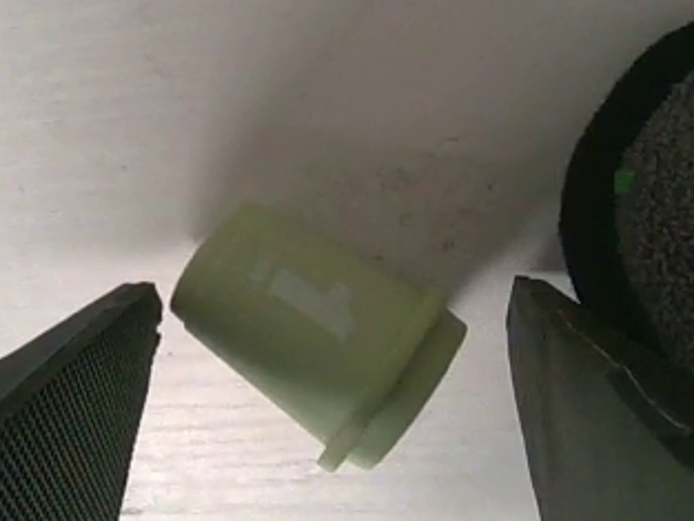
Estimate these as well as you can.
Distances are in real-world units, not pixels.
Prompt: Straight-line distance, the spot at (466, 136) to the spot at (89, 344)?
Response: 7.5 cm

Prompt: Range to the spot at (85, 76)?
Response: 15.6 cm

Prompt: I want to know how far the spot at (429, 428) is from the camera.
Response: 17.2 cm

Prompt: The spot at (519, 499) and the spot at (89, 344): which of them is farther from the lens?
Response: the spot at (519, 499)

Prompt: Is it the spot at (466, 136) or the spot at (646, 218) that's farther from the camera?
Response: the spot at (466, 136)

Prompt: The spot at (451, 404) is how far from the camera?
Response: 17.0 cm

